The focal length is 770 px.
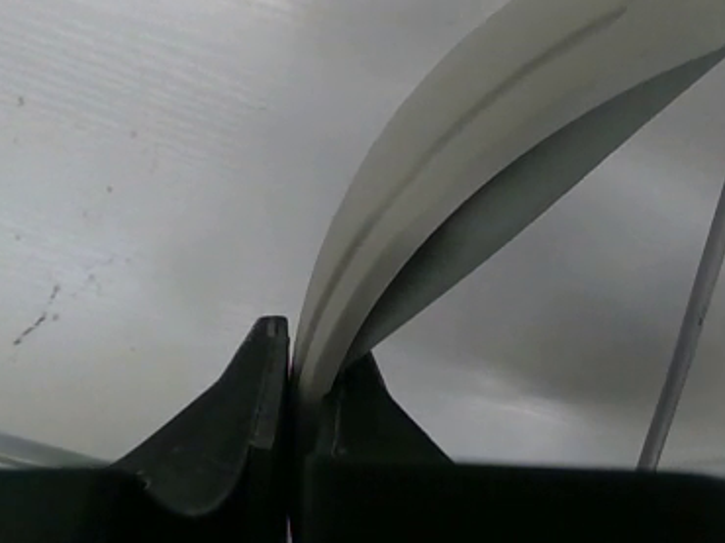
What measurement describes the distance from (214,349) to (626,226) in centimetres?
20.8

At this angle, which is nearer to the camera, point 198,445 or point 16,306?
point 198,445

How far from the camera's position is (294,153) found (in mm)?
350

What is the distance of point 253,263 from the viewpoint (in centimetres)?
36.8

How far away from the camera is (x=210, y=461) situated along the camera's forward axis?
8.2 centimetres

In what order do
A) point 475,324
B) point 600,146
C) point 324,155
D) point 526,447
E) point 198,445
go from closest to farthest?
point 198,445 < point 600,146 < point 324,155 < point 475,324 < point 526,447

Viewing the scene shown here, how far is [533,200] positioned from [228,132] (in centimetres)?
25.3

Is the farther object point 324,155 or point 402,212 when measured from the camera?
point 324,155

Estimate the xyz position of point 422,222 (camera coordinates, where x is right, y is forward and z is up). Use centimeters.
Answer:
(0.8, 10.0, 0.6)

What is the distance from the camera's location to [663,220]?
14.43 inches

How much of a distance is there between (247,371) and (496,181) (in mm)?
46

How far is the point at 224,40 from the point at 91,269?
127 millimetres

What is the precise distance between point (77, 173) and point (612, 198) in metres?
0.25

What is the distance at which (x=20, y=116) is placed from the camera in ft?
1.11

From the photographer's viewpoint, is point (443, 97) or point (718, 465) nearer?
point (443, 97)

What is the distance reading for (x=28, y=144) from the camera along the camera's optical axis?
0.34 m

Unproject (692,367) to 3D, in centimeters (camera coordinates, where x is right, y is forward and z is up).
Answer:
(16.8, 39.5, -4.9)

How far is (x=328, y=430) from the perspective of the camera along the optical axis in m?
0.09

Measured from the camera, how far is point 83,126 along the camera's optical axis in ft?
1.12

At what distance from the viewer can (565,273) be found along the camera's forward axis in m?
0.37

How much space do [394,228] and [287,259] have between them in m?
0.27

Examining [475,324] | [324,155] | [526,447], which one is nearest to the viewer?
[324,155]

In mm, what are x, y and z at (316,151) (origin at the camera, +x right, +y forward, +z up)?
(-21, 350, 55)
